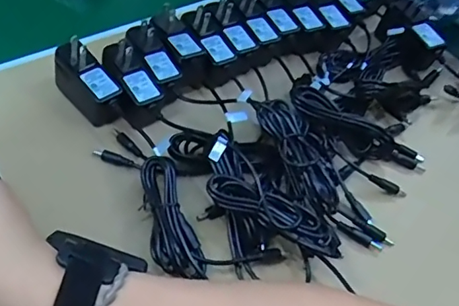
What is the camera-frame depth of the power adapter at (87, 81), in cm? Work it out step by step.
Edge pixels: (56, 48), (116, 119)
True size parallel to the image plane ≈ 8.1 cm
Size in the image = sqrt((116 - 56)^2 + (119 - 48)^2) = 93 px
Focal length ≈ 510 px
Depth = focal length * true size / size in the image = 510 * 8.1 / 93 = 44.4 cm
